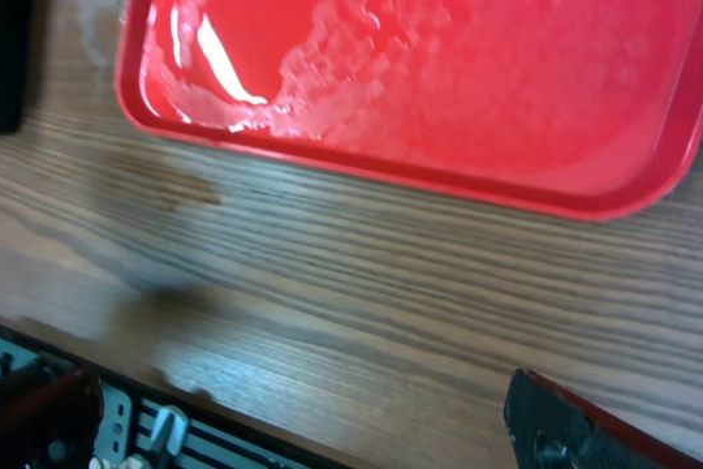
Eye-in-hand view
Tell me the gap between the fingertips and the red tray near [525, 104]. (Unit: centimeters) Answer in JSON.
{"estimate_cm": 25.2}
